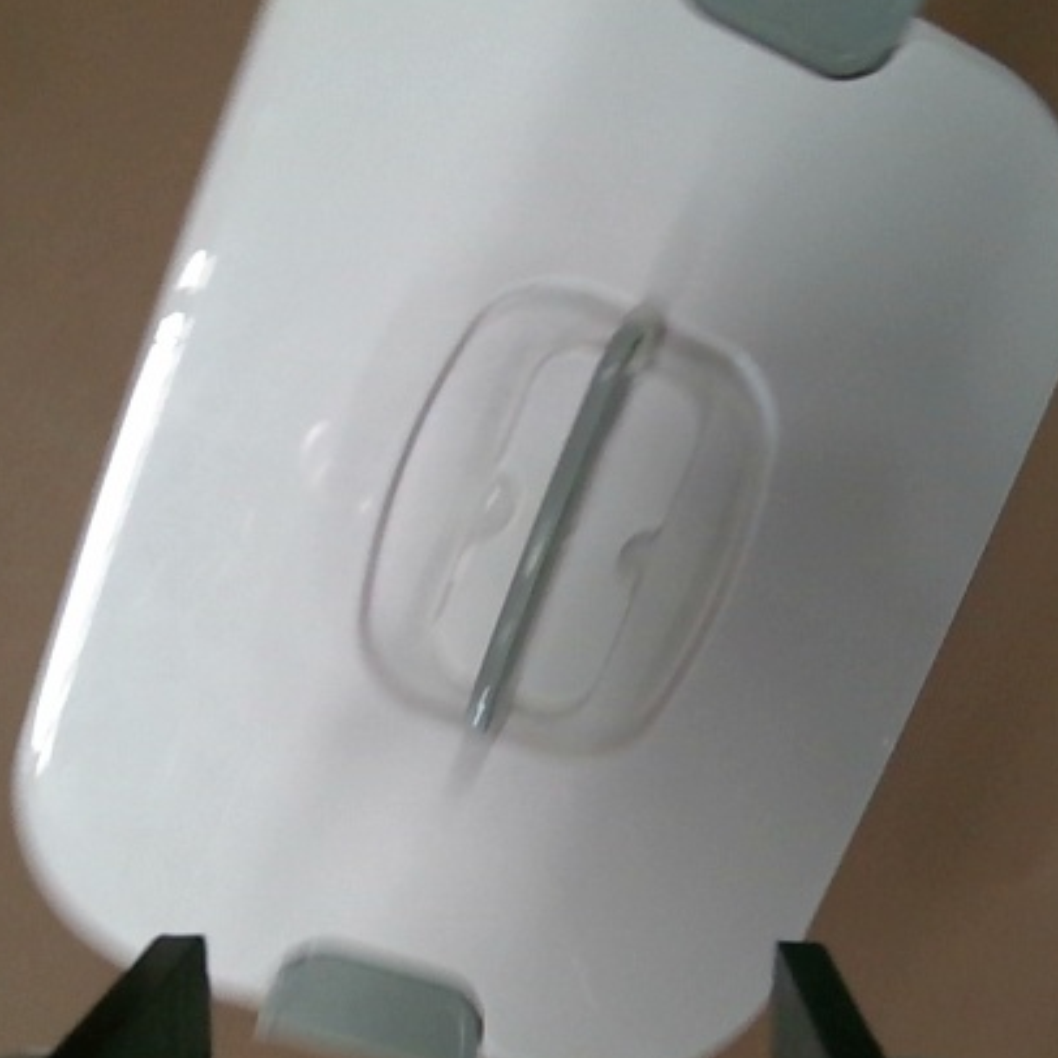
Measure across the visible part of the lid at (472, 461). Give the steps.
Physical span ~ 23.6 cm
Edges: (145, 346), (946, 628)
Span in pixels = sqrt((946 - 145)**2 + (628 - 346)**2) = 849 px
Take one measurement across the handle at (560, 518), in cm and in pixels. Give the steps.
Physical span ~ 12.6 cm
Edges: (475, 733), (642, 314)
Span in pixels = sqrt((642 - 475)**2 + (733 - 314)**2) = 451 px
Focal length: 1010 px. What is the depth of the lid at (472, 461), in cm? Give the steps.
Depth = focal length * physical span / span in pixels = 1010 * 23.6 / 849 = 28.1 cm
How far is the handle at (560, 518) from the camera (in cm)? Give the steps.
Depth = focal length * physical span / span in pixels = 1010 * 12.6 / 451 = 28.2 cm
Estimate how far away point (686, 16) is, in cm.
25.7
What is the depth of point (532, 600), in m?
0.29
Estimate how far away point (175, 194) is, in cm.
36.8
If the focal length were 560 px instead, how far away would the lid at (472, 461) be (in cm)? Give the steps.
Depth = focal length * physical span / span in pixels = 560 * 23.6 / 849 = 15.6 cm
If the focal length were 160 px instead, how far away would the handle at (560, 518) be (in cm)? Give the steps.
Depth = focal length * physical span / span in pixels = 160 * 12.6 / 451 = 4.5 cm
